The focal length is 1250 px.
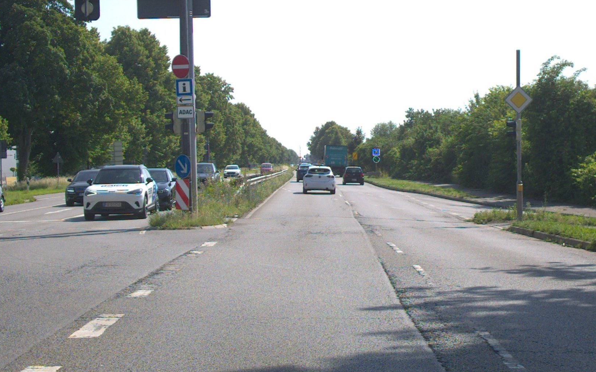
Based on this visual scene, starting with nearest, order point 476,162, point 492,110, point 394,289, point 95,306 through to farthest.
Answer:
point 95,306 → point 394,289 → point 492,110 → point 476,162

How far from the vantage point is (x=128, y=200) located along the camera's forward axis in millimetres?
36601

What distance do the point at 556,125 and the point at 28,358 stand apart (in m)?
50.5

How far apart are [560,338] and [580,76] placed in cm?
5126

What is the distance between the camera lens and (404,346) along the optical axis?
10.1 metres

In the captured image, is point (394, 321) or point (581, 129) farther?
point (581, 129)

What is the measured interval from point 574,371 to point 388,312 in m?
3.64

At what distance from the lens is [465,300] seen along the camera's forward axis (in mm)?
13354

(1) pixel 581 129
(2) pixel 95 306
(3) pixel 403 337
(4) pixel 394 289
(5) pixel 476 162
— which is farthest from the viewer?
(5) pixel 476 162

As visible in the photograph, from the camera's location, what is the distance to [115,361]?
9.38 m

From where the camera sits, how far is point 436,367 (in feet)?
29.9

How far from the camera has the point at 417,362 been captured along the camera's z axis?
9.34 m

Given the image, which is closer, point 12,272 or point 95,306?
point 95,306

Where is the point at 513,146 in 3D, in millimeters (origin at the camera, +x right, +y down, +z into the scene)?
(11890, -2177, 69027)

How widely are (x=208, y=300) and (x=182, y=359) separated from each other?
3.92 metres

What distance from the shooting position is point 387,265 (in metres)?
17.9

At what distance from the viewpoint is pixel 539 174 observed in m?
62.4

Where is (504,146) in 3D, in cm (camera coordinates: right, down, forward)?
(1190, -226, 7194)

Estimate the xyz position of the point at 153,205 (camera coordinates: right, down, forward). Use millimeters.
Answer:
(-4276, 574, 37125)

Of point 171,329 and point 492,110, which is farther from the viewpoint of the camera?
point 492,110

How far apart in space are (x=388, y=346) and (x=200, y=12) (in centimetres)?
2289

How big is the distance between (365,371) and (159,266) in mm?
9257

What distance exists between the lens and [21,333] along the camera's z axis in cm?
1102
